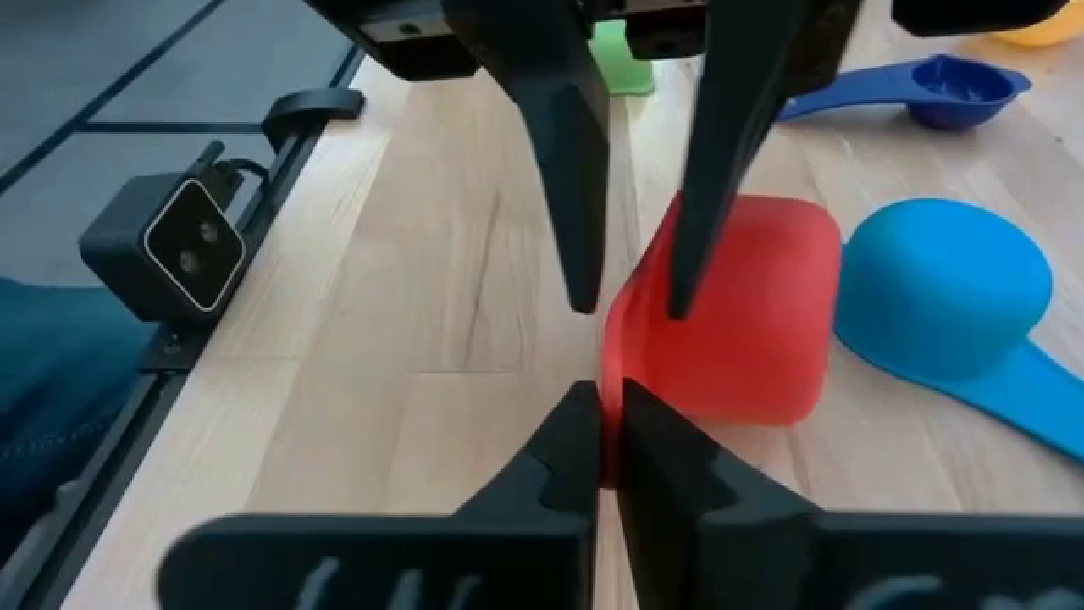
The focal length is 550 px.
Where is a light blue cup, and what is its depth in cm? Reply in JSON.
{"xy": [945, 282], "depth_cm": 18.5}
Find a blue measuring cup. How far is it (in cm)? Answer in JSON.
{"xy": [954, 90], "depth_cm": 30.9}
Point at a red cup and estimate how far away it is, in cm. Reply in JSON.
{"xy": [732, 363], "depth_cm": 14.2}
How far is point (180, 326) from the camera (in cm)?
22.3
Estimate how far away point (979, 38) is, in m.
0.374
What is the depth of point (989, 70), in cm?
30.3
